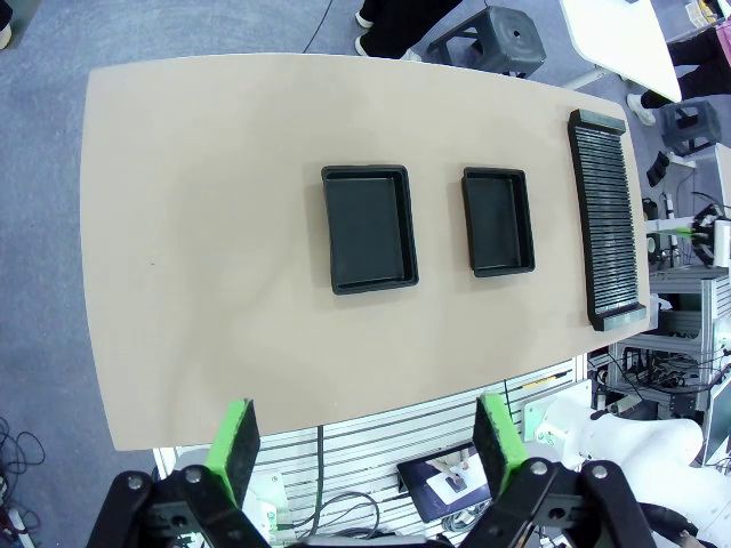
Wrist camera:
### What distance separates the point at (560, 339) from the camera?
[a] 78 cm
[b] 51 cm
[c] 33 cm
a

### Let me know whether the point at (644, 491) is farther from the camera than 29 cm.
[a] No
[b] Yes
b

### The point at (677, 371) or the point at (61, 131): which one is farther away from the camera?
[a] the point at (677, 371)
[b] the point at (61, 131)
a

